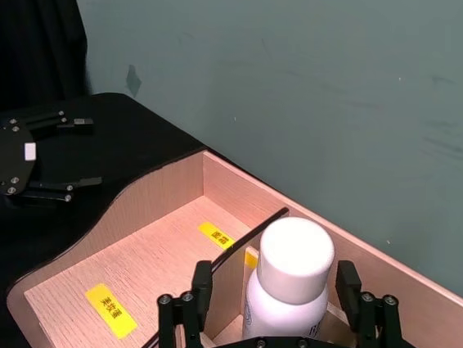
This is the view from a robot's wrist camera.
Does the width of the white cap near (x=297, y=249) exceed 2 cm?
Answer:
yes
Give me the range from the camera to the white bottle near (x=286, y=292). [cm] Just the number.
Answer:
14.7
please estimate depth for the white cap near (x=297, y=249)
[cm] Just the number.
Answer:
14.8
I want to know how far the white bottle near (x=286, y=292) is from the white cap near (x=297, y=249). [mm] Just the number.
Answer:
20
